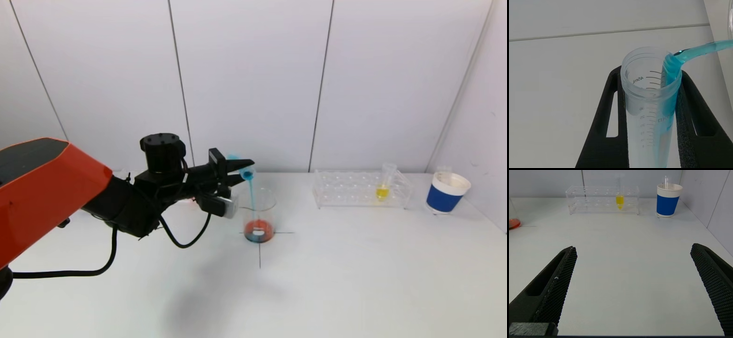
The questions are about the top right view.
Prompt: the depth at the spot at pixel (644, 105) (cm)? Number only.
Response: 10.8

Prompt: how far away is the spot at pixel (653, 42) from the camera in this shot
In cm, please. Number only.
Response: 40.6

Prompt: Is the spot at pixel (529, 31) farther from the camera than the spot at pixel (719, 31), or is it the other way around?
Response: spot at pixel (529, 31)

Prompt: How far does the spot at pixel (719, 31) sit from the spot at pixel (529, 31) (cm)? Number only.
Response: 37.9

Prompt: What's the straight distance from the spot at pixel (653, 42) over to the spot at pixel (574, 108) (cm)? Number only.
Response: 19.9

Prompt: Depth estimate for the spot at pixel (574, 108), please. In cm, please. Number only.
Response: 37.3

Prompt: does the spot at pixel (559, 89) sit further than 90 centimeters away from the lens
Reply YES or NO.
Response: NO

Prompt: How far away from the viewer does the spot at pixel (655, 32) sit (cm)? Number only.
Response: 41.3

